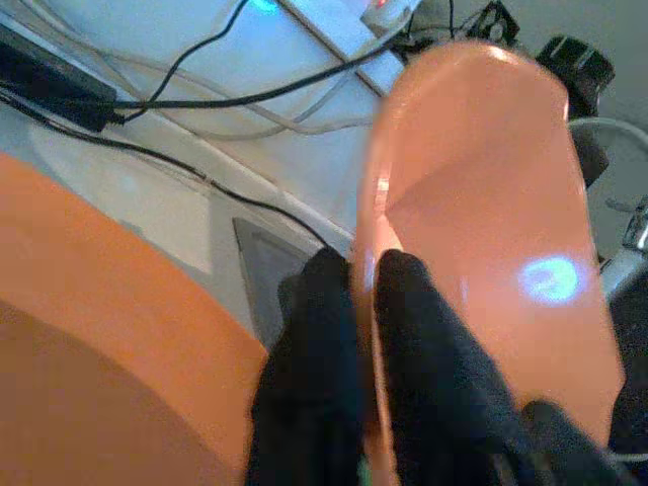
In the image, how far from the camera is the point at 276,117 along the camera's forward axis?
1.498ft

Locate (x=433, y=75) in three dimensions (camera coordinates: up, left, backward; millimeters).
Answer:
(45, -28, -107)

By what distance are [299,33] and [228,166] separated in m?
0.165

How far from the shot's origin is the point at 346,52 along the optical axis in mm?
434

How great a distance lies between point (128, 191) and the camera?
0.334 metres

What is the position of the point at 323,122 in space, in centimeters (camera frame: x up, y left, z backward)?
(14.6, 0.5, -48.2)

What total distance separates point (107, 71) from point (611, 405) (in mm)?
470

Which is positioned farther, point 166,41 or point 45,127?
point 166,41

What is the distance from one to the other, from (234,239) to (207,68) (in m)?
0.179

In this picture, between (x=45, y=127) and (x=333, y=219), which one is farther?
(x=333, y=219)

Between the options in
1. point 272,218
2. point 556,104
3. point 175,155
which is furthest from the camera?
point 272,218

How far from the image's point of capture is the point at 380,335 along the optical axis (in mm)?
76

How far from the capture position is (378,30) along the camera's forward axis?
45.3cm

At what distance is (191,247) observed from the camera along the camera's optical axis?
0.335 metres

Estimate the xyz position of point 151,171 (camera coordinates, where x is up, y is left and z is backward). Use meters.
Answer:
(0.072, 0.171, -0.396)

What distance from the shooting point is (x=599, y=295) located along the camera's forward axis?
0.695 ft

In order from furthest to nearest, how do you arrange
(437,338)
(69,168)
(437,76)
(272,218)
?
1. (272,218)
2. (69,168)
3. (437,76)
4. (437,338)

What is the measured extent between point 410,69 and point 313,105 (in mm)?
382

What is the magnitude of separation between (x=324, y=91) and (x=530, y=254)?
1.063 ft

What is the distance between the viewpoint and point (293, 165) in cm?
51.3

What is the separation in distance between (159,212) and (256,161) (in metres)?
0.178

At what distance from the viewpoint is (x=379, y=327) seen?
0.077 meters

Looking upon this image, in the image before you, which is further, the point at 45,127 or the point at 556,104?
the point at 45,127
